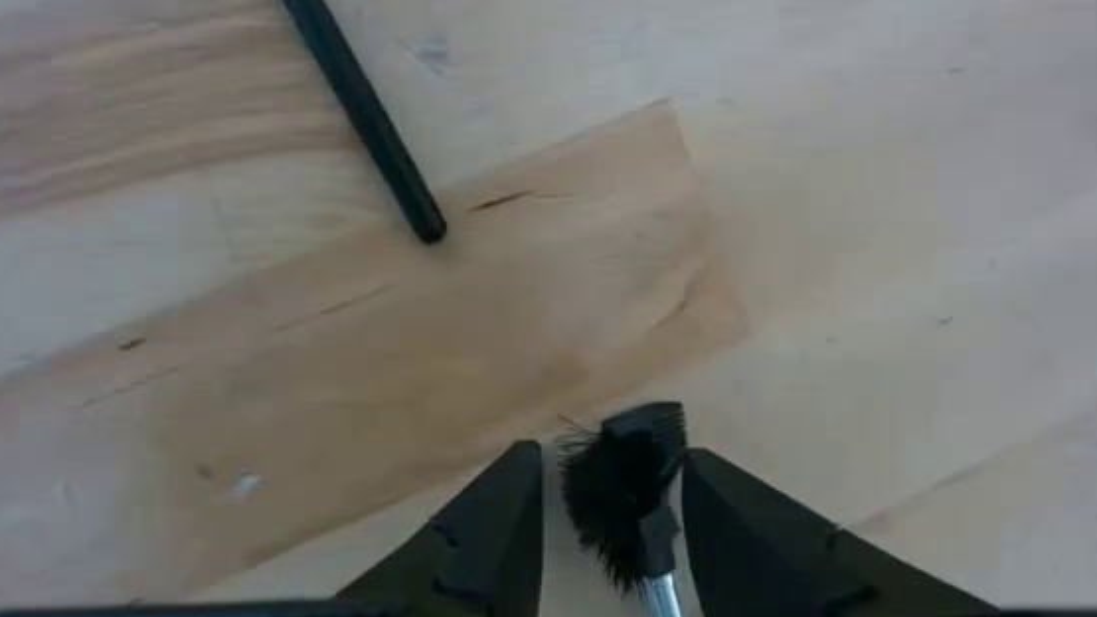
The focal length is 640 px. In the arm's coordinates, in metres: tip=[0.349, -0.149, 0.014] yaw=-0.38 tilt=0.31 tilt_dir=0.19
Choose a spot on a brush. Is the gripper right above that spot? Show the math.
Brush: at (621, 461)
Spot straight below the gripper: (619, 471)
Offset right in the image ≈ 0.001 m
Offset up in the image ≈ 0.001 m
Image right, in the arm's axes = (cos(yaw), sin(yaw)) = (cos(-0.38), sin(-0.38)) = (0.929, -0.371)
Image up, in the arm's axes = (-sin(yaw), cos(yaw)) = (0.371, 0.929)
Move = offset right * image right + offset up * image up = 0.001 * (0.929, -0.371) + 0.001 * (0.371, 0.929) = (0.001, 0.001) m
Goal = tip + move = (0.349, -0.149) + (0.001, 0.001) = (0.350, -0.148) m
Length of the move = sqrt(0.001^2 + 0.001^2) = 0.001 m
Lined up (within 0.02 m)? 0.001 < 0.02, so yes
